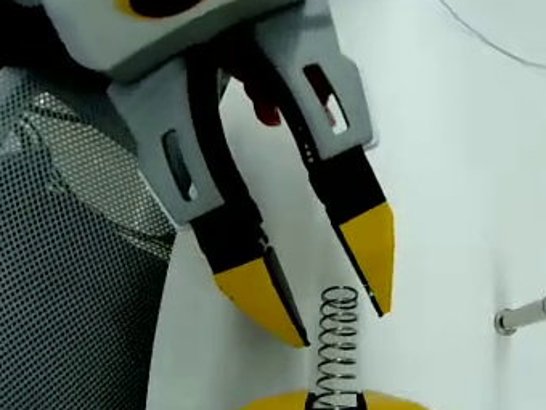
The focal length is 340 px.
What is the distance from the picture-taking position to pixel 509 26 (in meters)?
0.279

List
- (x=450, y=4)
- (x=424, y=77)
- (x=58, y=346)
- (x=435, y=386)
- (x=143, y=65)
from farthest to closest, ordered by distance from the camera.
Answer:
(x=450, y=4), (x=424, y=77), (x=58, y=346), (x=435, y=386), (x=143, y=65)

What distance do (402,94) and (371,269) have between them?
0.188m

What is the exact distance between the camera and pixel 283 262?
0.684 feet

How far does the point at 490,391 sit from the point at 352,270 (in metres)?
0.114

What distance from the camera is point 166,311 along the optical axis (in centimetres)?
21.1

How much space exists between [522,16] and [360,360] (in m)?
0.429

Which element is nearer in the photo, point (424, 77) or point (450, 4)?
point (424, 77)

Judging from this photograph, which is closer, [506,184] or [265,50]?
[265,50]

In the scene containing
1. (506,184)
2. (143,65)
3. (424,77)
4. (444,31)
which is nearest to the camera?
(143,65)

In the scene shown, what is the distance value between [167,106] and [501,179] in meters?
0.218

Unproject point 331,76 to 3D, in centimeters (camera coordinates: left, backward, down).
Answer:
(-1.9, -10.9, -4.4)

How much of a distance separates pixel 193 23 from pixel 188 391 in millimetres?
195

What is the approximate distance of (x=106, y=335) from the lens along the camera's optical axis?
0.210 metres

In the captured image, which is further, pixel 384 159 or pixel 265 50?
pixel 384 159

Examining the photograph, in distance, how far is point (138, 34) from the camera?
0.080 meters

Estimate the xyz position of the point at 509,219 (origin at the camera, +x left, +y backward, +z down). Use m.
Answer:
(-0.157, -0.187, 0.007)

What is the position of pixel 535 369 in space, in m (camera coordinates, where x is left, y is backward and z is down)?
(-0.154, -0.140, 0.098)

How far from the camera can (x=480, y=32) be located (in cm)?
27.8

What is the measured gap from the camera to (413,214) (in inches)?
8.04

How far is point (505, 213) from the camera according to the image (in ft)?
0.624

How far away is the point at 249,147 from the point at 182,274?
105 mm

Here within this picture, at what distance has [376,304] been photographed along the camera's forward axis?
125 millimetres
